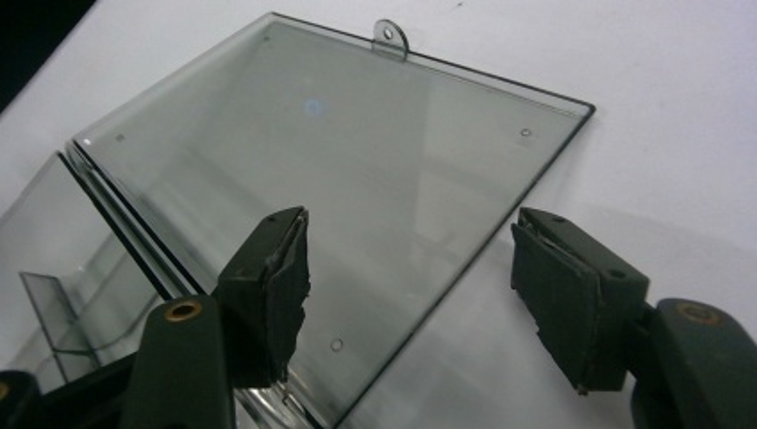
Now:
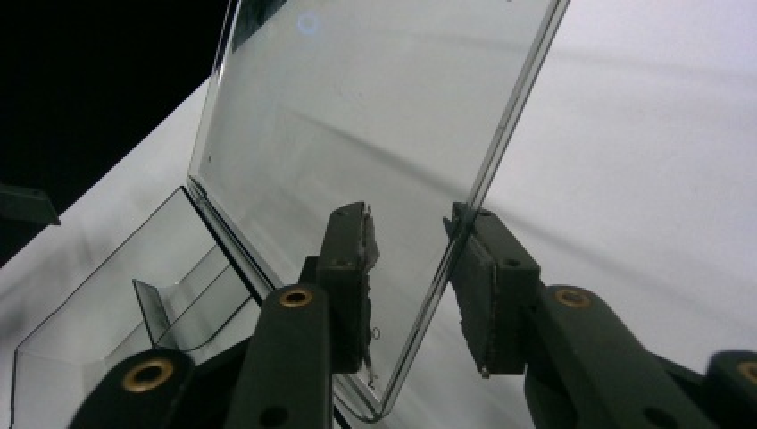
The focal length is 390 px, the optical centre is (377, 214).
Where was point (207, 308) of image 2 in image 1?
[123, 294]
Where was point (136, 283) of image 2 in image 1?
[26, 276]
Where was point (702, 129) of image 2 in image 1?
[672, 37]
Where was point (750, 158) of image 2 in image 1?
[725, 68]
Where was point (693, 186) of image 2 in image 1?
[663, 107]
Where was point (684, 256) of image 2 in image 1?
[655, 189]
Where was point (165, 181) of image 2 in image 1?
[51, 145]
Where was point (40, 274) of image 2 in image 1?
out of view
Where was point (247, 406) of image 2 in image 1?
on the gripper
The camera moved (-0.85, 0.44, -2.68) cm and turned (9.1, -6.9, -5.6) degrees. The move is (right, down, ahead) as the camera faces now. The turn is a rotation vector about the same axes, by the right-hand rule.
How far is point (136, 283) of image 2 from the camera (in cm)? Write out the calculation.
Match in image 1: (26, 276)
Lens distortion: small
With the camera's turn undone = (26, 276) rotated by (-9.1, 6.9, 5.6) degrees = (88, 302)
Parallax in x = 88 − 136 = -48 px
Pixels from centre = 88 − 377 = -289 px
Depth = (focal length × move right − pixels from centre × move ahead) / parallax = (390 × (-0.85) − (-289) × (-2.68)) / (-48) = (-331.5 − 774.52) / (-48) = -1106.02 / (-48) = 23.0 cm
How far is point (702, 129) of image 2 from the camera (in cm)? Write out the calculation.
Match in image 1: (672, 37)
Lens distortion: small
With the camera's turn undone = (672, 37) rotated by (-9.1, 6.9, 5.6) degrees = (748, 125)
Parallax in x = 748 − 702 = 46 px
Pixels from centre = 748 − 377 = 371 px
Depth = (focal length × move right − pixels from centre × move ahead) / parallax = (390 × (-0.85) − 371 × (-2.68)) / 46 = (-331.5 − (-994.28)) / 46 = 662.78 / 46 = 14.4 cm
